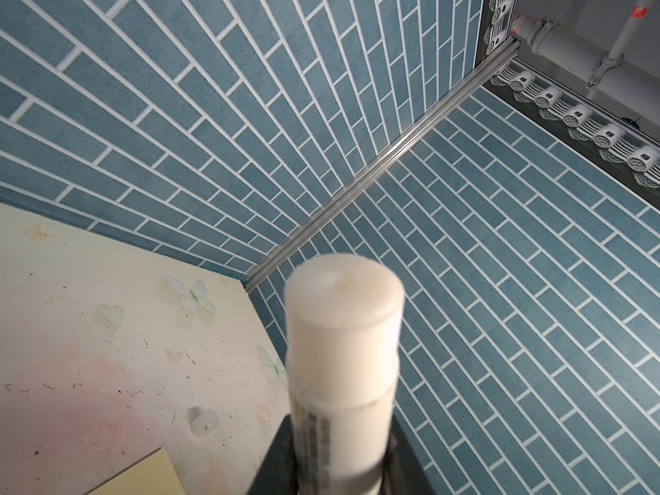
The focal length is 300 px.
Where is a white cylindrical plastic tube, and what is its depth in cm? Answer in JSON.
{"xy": [355, 357], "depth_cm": 5.3}
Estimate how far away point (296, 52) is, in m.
0.490
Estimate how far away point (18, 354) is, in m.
0.296
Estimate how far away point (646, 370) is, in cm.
55.5
